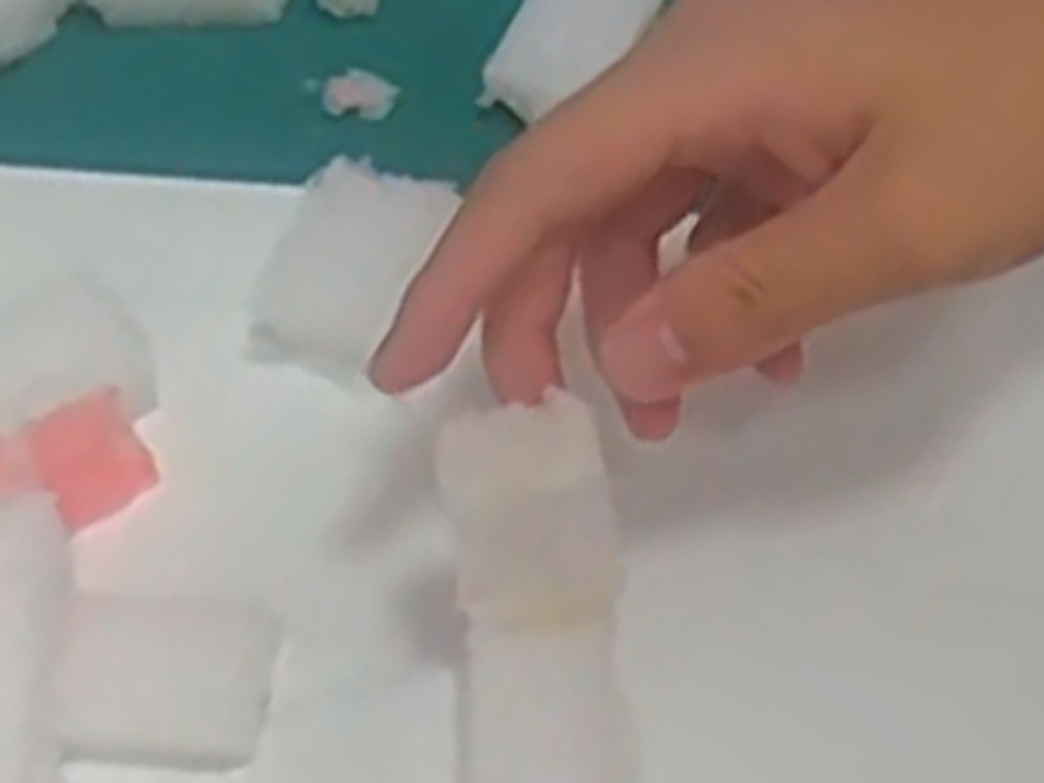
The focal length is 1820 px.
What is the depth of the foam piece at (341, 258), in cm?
40.1
